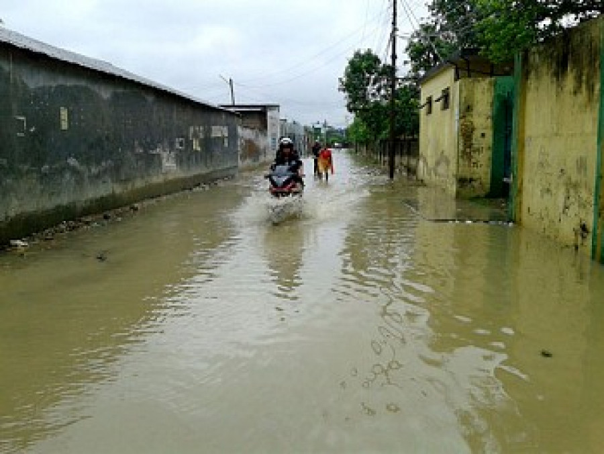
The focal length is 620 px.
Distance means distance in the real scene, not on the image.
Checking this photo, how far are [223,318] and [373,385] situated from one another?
1970 mm

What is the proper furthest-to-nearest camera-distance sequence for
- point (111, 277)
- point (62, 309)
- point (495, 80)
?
point (495, 80), point (111, 277), point (62, 309)

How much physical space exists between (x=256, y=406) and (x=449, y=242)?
6.39 m

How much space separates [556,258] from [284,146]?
6.62 metres

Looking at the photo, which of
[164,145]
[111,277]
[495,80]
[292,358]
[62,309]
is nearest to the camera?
[292,358]

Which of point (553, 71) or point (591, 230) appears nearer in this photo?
point (591, 230)

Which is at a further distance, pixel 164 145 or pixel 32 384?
pixel 164 145

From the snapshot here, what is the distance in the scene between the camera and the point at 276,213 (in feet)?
40.7

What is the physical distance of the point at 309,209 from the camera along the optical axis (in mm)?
13789

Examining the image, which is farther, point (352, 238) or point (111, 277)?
point (352, 238)

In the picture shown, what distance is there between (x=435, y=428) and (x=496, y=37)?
1123cm

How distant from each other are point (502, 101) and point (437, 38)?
13.3 meters

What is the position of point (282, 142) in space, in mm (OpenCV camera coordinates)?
(-408, -1813, 13133)

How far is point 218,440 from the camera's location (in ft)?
11.0

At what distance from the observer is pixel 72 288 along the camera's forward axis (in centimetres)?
681

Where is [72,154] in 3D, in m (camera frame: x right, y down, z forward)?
(-4.38, -1.39, 11.71)

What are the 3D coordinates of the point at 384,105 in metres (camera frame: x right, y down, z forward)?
(4.74, -7.02, 35.47)

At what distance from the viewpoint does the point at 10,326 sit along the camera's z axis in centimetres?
546

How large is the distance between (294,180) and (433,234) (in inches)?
145

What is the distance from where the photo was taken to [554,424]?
11.5 feet

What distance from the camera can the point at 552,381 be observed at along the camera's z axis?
4.12 metres

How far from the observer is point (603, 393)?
3.93 m

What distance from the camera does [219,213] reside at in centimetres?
1419
